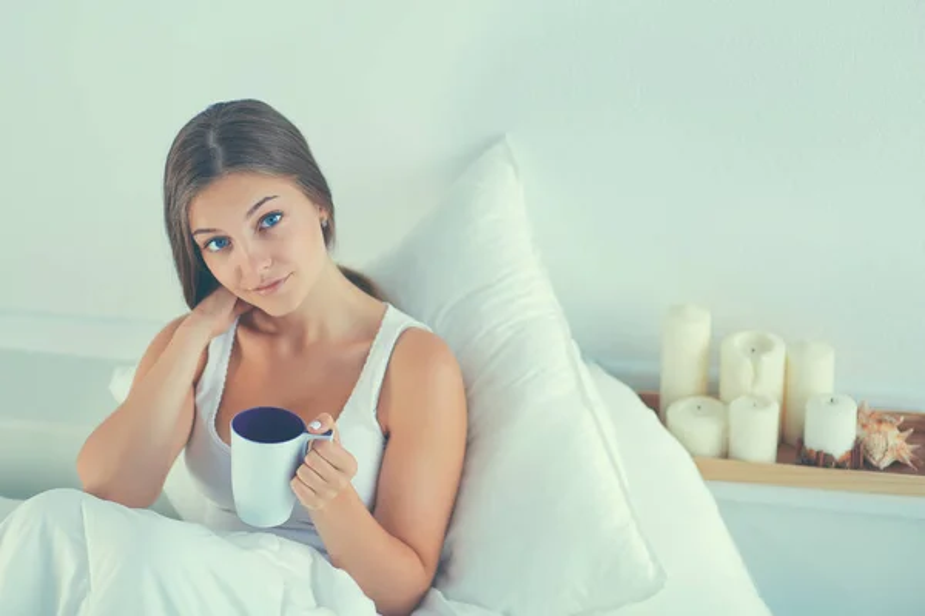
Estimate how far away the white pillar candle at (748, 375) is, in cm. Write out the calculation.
Endpoints: (780, 338), (781, 411)
True size ≈ 9.8 cm
Apparent size = √((781 - 780)² + (411 - 338)²) = 73 px
Focal length ≈ 1270 px
Distance from the camera = focal length · true size / apparent size = 1270 · 9.8 / 73 = 170.5 cm
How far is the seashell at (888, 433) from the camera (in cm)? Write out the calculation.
Endpoints: (882, 411), (882, 470)
True size ≈ 7.7 cm
Apparent size = 470 - 411 = 59 px
Distance from the camera = focal length · true size / apparent size = 1270 · 7.7 / 59 = 165.7 cm
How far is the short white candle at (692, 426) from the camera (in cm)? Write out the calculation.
Endpoints: (665, 425), (727, 425)
True size ≈ 8.4 cm
Apparent size = 727 - 665 = 62 px
Distance from the camera = focal length · true size / apparent size = 1270 · 8.4 / 62 = 172.1 cm
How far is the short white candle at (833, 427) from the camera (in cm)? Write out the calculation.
Endpoints: (836, 394), (836, 461)
True size ≈ 8.7 cm
Apparent size = 461 - 394 = 67 px
Distance from the camera = focal length · true size / apparent size = 1270 · 8.7 / 67 = 164.9 cm
